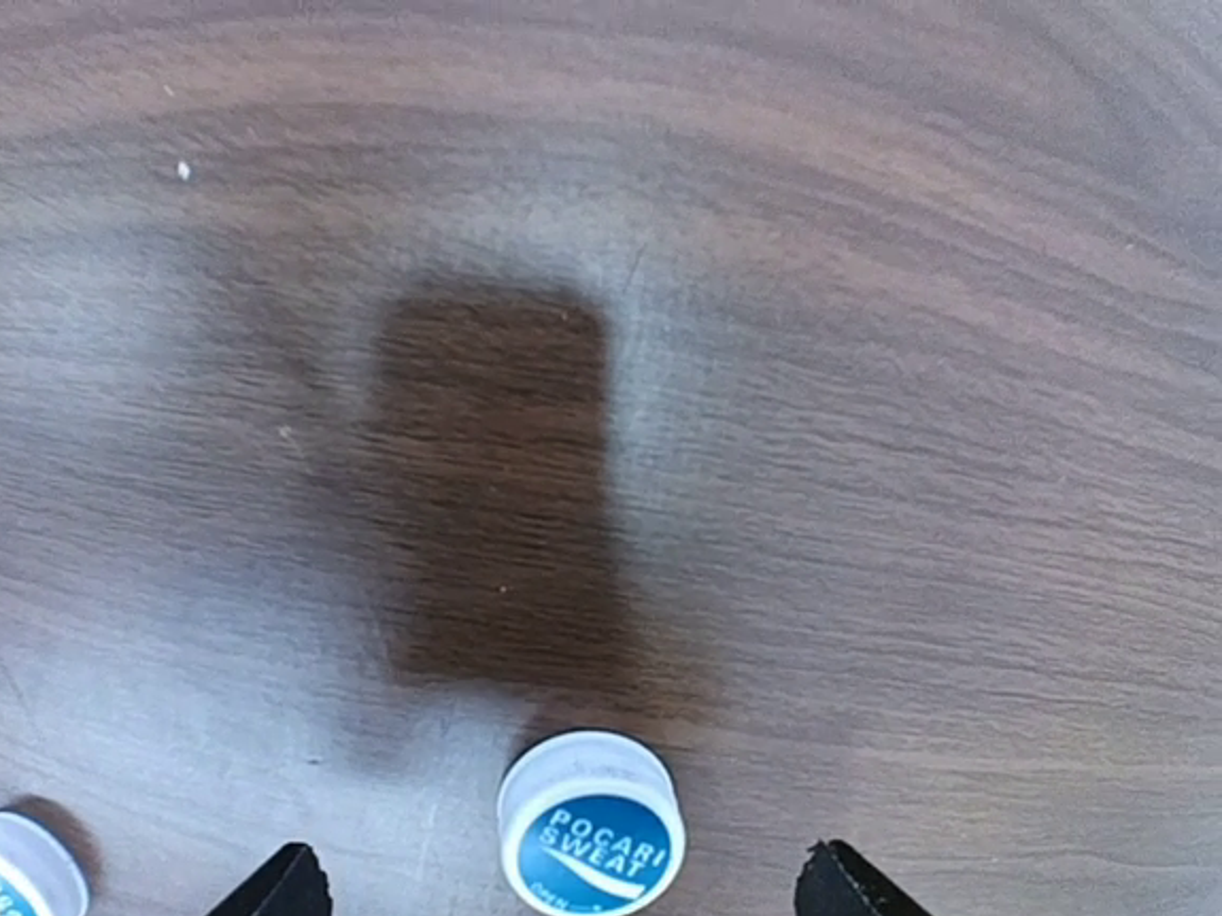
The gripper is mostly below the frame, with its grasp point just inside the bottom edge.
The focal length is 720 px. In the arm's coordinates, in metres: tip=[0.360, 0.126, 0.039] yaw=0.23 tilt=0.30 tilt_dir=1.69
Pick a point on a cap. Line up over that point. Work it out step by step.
Cap: at (20, 891)
Where the gripper would land: (561, 849)
Gap right in the image: about -0.108 m
Gap up in the image: about -0.022 m
Image right, in the arm's axes = (cos(yaw), sin(yaw)) = (cos(0.23), sin(0.23)) = (0.974, 0.228)
Image up, in the arm's axes = (-sin(yaw), cos(yaw)) = (-0.228, 0.974)
Move = gap right * image right + gap up * image up = -0.108 * (0.974, 0.228) + (-0.022) * (-0.228, 0.974) = (-0.100, -0.046) m
New position = tip + move = (0.360, 0.126) + (-0.100, -0.046) = (0.260, 0.080) m
Length of the move = sqrt((-0.100)^2 + (-0.046)^2) = 0.110 m
Lined up before the move (within 0.02 m)? 0.110 >= 0.02, so no
